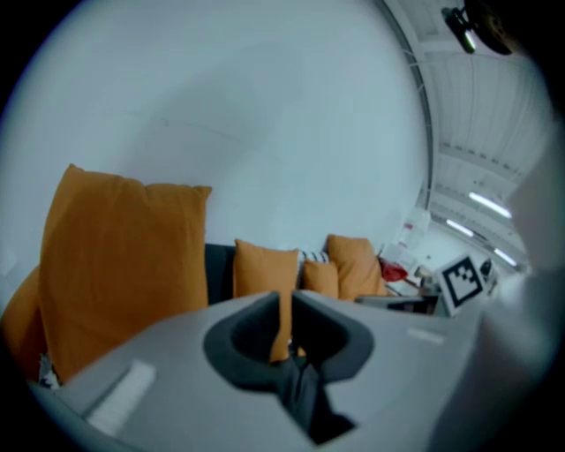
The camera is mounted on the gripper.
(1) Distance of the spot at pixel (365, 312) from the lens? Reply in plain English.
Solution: The camera sees the spot at pixel (365, 312) at a depth of 3 in.
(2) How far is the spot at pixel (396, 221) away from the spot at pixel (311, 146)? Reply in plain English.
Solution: The real-world distance between the spot at pixel (396, 221) and the spot at pixel (311, 146) is approximately 57 in.
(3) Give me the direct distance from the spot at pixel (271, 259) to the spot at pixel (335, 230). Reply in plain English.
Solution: The straight-line distance between the spot at pixel (271, 259) and the spot at pixel (335, 230) is 17 in.
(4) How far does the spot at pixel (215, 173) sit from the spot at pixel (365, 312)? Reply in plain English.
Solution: Measured point to point, the spot at pixel (365, 312) and the spot at pixel (215, 173) are 14 in apart.
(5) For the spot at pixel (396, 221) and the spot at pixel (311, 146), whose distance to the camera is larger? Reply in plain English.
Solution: Of the spot at pixel (396, 221) and the spot at pixel (311, 146), the one sitting further away is the spot at pixel (396, 221).
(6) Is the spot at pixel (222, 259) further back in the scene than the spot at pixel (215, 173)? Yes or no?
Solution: Yes.
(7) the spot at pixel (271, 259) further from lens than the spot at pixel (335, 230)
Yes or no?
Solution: No.
